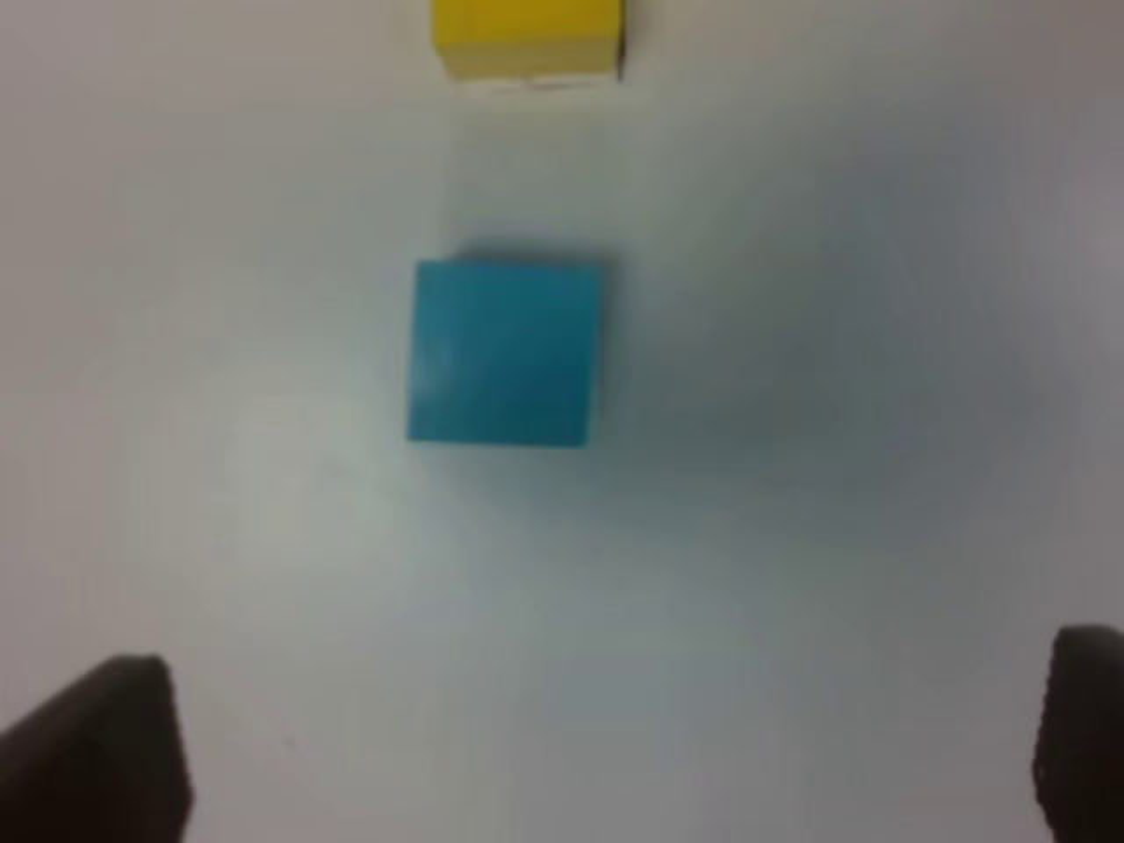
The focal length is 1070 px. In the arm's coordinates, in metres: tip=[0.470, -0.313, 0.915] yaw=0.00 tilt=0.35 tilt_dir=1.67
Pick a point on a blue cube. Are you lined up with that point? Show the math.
Blue cube: pixel (504, 352)
Going straight down, the gripper lands at: (577, 508)
Error right in the image ≈ -0.017 m
Error up in the image ≈ 0.040 m
Image right, in the arm's axes = (cos(yaw), sin(yaw)) = (cos(0.00), sin(0.00)) = (1.000, 0.000)
Image up, in the arm's axes = (-sin(yaw), cos(yaw)) = (0.000, 1.000)
Move = error right · image right + error up · image up = -0.017 · (1.000, 0.000) + 0.040 · (0.000, 1.000) = (-0.017, 0.040) m
New position = tip + move = (0.470, -0.313) + (-0.017, 0.040) = (0.453, -0.273) m
Distance to move = √((-0.017)² + 0.040²) = 0.043 m
Lined up (within 0.02 m)? 0.043 ≥ 0.02, so no
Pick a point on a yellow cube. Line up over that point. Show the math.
Yellow cube: pixel (529, 36)
Going straight down, the gripper lands at: (577, 508)
Error right in the image ≈ -0.011 m
Error up in the image ≈ 0.108 m
Image right, in the arm's axes = (cos(yaw), sin(yaw)) = (cos(0.00), sin(0.00)) = (1.000, 0.000)
Image up, in the arm's axes = (-sin(yaw), cos(yaw)) = (0.000, 1.000)
Move = error right · image right + error up · image up = -0.011 · (1.000, 0.000) + 0.108 · (0.000, 1.000) = (-0.011, 0.108) m
New position = tip + move = (0.470, -0.313) + (-0.011, 0.108) = (0.459, -0.205) m
Distance to move = √((-0.011)² + 0.108²) = 0.109 m
Lined up to begin with (within 0.02 m)? 0.109 ≥ 0.02, so no
